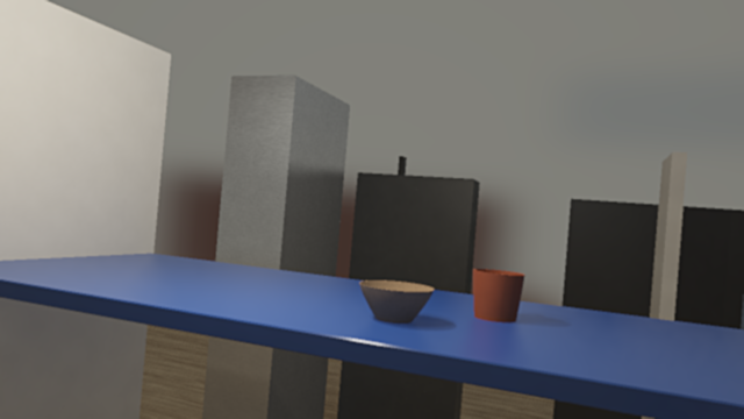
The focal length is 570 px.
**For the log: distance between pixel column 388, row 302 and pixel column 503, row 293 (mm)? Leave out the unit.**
215

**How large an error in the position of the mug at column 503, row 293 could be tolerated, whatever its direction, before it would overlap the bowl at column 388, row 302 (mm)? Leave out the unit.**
100

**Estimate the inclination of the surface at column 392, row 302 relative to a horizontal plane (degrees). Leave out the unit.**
62

